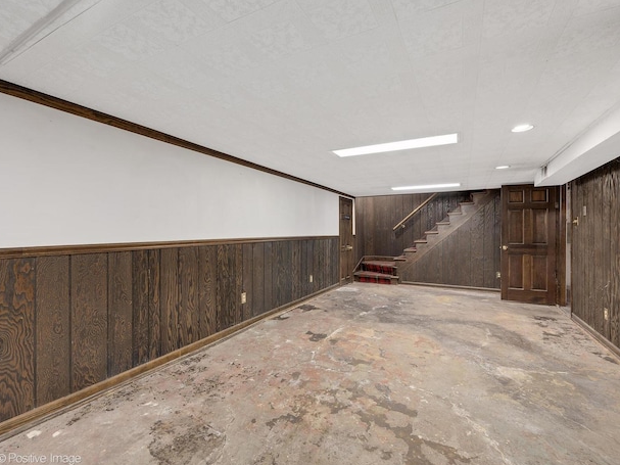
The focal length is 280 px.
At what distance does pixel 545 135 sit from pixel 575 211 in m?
2.19

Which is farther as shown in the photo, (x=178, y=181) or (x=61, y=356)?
(x=178, y=181)

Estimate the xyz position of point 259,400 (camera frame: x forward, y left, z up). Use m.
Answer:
(2.12, 0.38, -1.28)

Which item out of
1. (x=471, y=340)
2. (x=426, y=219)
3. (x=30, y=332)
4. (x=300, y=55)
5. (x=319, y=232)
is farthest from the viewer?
(x=426, y=219)

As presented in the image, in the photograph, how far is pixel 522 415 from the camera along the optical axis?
1.94 m

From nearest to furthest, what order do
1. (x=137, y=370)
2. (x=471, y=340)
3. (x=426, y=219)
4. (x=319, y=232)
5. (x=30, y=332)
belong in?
(x=30, y=332)
(x=137, y=370)
(x=471, y=340)
(x=319, y=232)
(x=426, y=219)

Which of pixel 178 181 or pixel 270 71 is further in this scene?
pixel 178 181

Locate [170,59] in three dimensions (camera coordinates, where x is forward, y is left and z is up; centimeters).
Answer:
(151, 76, 93)

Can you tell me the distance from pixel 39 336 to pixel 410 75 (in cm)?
298

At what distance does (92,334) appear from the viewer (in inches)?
86.8

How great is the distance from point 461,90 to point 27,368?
343cm

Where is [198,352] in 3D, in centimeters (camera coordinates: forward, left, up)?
(299, 119, -128)

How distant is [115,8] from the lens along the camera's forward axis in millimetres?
1158

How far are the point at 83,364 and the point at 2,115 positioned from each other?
1809mm

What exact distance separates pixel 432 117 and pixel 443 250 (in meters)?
4.92

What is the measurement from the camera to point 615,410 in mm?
1985

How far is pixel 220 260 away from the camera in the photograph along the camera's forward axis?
337cm

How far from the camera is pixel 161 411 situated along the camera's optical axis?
2.01 metres

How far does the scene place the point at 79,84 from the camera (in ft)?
5.87

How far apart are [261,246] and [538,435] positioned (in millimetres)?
3344

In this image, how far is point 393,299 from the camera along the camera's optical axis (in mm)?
5296

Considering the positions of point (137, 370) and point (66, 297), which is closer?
point (66, 297)

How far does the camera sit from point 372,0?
1.11 metres
